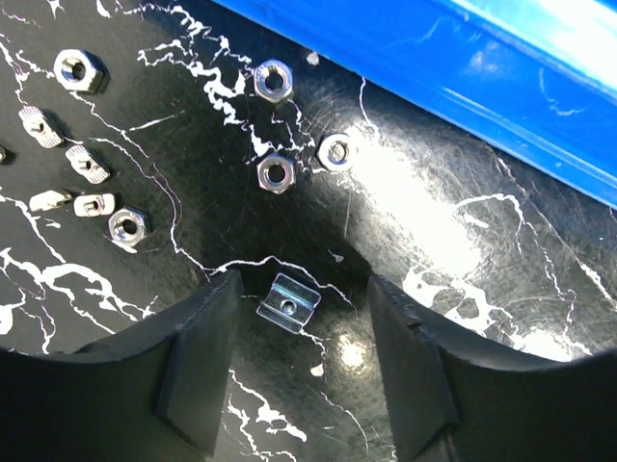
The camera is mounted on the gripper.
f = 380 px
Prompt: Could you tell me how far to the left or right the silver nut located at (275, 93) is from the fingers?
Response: 0.4 inches to the left

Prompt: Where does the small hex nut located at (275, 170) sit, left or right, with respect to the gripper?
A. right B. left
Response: B. left

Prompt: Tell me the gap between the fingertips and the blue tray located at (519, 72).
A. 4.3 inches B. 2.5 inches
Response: A. 4.3 inches

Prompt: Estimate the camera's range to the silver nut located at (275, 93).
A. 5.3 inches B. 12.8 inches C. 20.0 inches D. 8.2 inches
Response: A. 5.3 inches

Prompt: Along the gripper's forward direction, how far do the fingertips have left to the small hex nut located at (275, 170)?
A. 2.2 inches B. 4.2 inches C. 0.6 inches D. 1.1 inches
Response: D. 1.1 inches

